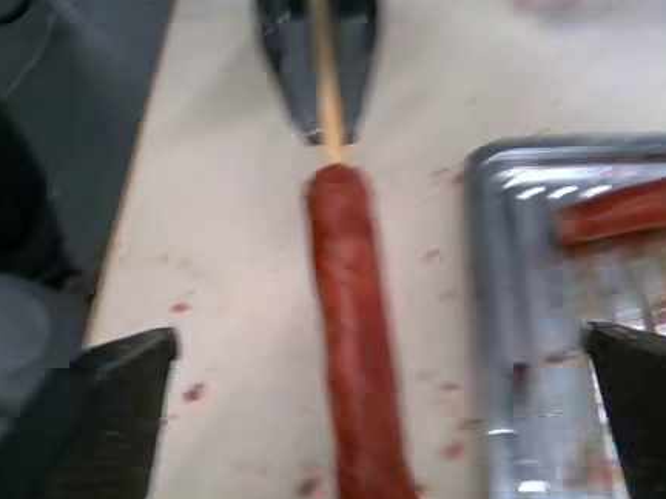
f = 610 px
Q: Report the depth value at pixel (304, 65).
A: 6.3 inches
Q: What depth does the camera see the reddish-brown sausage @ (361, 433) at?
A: 4.0 inches
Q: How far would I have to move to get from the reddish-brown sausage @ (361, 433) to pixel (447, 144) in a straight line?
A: 7.5 inches
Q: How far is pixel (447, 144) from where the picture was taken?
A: 10.6 inches
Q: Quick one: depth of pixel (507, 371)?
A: 8.0 inches
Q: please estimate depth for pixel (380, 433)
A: 4.0 inches
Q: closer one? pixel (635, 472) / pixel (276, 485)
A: pixel (635, 472)
